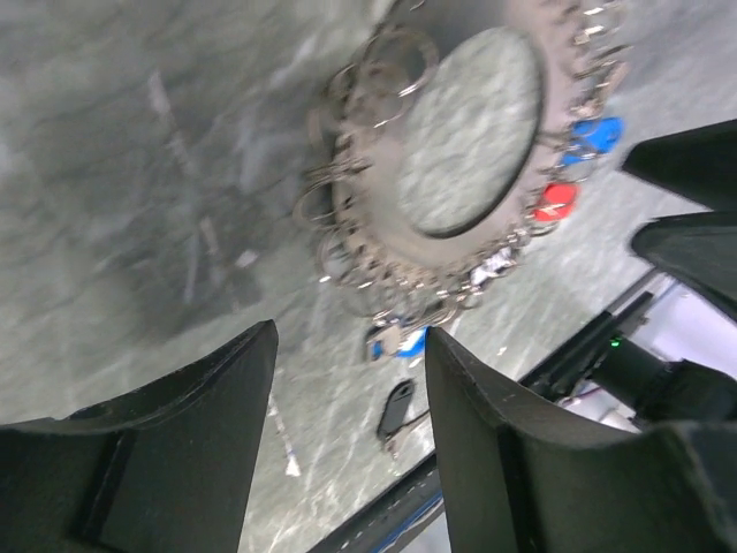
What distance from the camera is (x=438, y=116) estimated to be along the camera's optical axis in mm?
169

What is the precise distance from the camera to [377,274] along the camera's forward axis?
196 millimetres

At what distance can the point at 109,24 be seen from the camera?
9.4 centimetres

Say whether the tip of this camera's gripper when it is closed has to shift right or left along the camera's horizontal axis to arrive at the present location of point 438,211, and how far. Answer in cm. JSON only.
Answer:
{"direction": "right", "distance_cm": 3.7}

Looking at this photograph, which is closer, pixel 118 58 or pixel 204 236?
pixel 118 58

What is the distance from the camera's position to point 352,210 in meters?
0.17

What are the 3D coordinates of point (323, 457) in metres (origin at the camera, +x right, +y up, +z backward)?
(-0.025, -0.100, -0.253)

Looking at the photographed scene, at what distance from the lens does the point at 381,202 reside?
0.570 feet

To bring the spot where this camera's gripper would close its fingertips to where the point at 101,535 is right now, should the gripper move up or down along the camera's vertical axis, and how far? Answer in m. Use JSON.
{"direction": "down", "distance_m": 0.016}

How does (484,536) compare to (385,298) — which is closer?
(484,536)

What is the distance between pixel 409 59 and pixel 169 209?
89mm

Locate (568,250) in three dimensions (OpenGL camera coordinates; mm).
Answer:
(143, 20, -318)

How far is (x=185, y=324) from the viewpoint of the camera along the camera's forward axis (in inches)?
5.79

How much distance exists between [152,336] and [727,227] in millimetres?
187

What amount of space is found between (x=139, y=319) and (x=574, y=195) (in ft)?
0.79

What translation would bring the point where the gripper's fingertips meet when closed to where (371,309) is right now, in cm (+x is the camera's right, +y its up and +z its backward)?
(0.8, 0.4, -5.8)

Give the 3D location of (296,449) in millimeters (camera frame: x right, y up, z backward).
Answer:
(-36, -88, -231)

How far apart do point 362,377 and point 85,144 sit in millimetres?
166

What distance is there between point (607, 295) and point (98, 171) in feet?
1.50

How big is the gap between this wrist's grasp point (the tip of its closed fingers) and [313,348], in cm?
5.1

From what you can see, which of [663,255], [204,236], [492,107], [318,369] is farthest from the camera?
[318,369]

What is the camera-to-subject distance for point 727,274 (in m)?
0.15

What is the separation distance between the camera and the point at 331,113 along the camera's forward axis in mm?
139

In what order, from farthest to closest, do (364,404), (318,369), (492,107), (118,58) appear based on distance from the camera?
1. (364,404)
2. (318,369)
3. (492,107)
4. (118,58)

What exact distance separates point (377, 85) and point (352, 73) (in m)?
0.01

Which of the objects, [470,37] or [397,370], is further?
[397,370]

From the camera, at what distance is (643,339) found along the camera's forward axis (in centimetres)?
70.7
